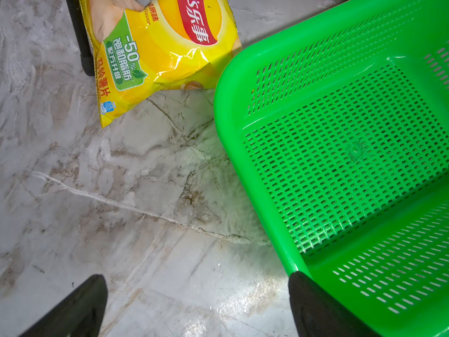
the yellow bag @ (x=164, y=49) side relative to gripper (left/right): left
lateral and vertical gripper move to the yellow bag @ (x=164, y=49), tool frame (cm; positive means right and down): (-3.4, -10.9)
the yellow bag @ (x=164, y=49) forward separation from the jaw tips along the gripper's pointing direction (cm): 16.6
